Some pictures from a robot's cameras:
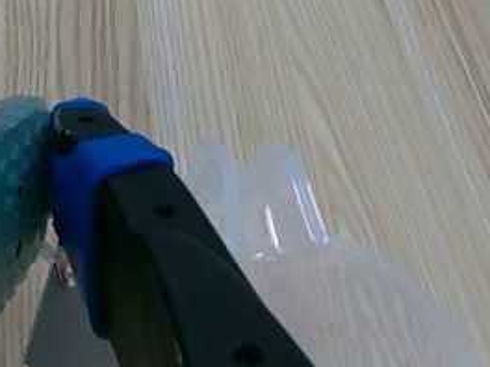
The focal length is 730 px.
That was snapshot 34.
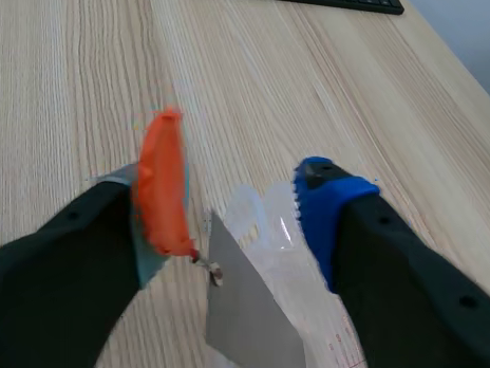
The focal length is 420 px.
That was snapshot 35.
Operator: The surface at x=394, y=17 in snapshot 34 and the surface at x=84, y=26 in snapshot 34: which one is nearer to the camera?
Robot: the surface at x=84, y=26 in snapshot 34
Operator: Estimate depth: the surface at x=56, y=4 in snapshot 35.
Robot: 37.3 cm
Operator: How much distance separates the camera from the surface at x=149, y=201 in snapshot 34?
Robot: 9.3 cm
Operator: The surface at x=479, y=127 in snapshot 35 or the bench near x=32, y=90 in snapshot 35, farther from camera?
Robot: the surface at x=479, y=127 in snapshot 35
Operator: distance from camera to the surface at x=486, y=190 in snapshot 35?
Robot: 37.1 cm
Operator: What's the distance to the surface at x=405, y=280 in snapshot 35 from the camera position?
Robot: 6.3 cm
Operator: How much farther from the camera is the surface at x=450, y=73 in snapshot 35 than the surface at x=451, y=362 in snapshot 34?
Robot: 18.8 cm
